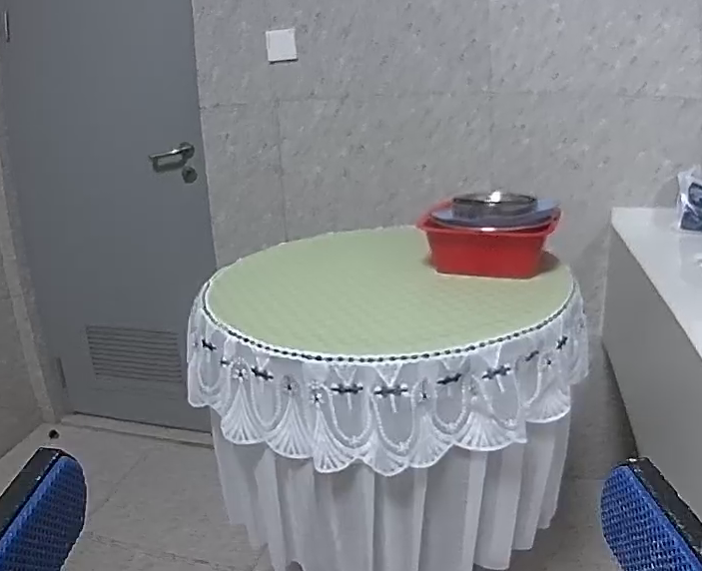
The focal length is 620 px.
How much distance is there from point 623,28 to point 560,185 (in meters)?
0.47

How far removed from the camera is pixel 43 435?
2195 mm

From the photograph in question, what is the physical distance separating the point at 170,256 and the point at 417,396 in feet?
4.68

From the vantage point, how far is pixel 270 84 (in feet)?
5.41

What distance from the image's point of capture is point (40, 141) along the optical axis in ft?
6.28

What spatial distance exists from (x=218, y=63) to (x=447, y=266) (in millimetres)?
1074

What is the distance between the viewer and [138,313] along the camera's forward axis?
2.02 m

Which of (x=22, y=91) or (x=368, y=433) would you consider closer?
(x=368, y=433)

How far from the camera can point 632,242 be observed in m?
1.36

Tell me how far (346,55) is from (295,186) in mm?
394

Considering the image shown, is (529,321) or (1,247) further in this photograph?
(1,247)

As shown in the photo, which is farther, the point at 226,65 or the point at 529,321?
the point at 226,65

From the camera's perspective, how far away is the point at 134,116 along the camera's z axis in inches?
71.18

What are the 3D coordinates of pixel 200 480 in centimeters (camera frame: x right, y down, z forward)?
(-48.4, 63.1, 188.7)

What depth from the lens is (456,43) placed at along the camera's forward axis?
4.991 feet

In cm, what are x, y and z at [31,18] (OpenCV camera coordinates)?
(-110.2, -92.2, 178.9)

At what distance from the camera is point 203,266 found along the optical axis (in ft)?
6.27

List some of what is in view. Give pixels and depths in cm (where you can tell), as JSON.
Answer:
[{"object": "round table", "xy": [359, 297]}, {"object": "metal bowl", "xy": [489, 203]}, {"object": "grey door", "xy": [110, 123], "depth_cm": 183.3}]
